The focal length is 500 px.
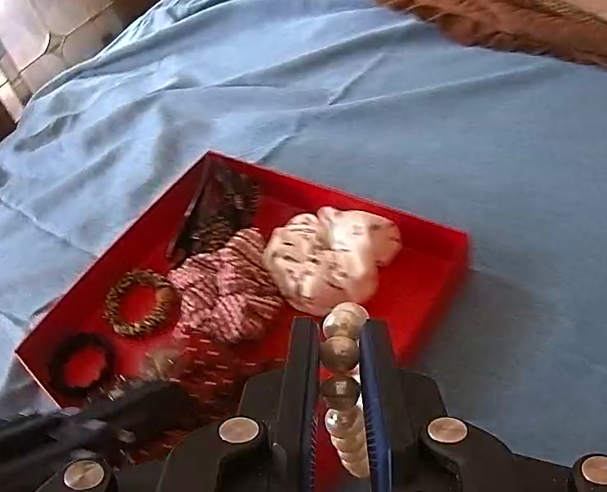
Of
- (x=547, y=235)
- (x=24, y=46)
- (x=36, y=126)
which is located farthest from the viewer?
(x=24, y=46)

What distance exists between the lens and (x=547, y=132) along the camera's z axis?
0.376 m

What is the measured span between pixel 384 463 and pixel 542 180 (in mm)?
329

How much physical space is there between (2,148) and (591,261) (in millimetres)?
705

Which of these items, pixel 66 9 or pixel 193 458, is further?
pixel 66 9

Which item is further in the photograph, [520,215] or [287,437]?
[520,215]

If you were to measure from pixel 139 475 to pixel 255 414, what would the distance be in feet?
0.082

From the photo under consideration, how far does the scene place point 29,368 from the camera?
0.322m

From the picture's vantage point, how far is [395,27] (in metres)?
0.514

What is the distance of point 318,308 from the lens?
0.312 metres

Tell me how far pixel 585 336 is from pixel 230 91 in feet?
1.384

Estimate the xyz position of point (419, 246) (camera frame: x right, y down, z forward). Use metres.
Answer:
(0.078, 0.001, 0.331)

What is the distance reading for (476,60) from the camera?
1.533 feet

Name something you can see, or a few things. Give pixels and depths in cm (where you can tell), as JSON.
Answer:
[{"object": "pearl bracelet", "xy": [343, 390]}, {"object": "tray", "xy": [436, 270]}, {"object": "blue bedsheet", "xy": [585, 210], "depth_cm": 31.9}]

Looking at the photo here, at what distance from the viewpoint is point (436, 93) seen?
44.4 centimetres

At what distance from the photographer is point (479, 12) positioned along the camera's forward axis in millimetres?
471

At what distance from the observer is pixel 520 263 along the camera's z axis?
311 mm

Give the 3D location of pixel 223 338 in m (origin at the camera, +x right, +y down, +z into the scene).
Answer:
(-0.049, 0.057, 0.302)
